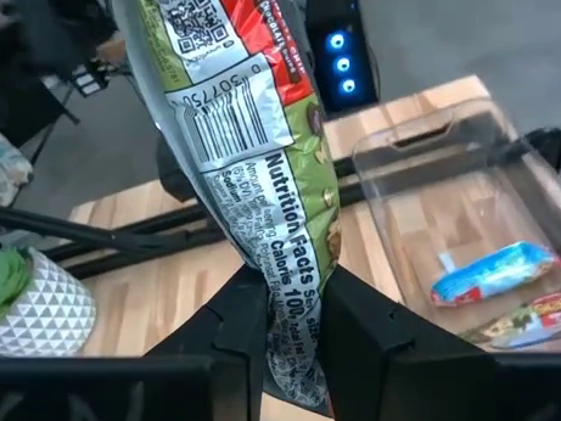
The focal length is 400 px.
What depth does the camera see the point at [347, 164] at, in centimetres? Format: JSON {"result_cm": 57.0}
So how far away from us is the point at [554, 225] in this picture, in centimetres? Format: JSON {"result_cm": 42.3}
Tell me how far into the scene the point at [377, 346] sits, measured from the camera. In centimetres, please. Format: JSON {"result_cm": 6.4}
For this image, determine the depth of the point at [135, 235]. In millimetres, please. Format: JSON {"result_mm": 585}
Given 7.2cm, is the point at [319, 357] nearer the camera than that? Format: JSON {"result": false}
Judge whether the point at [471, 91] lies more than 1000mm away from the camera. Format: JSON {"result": false}
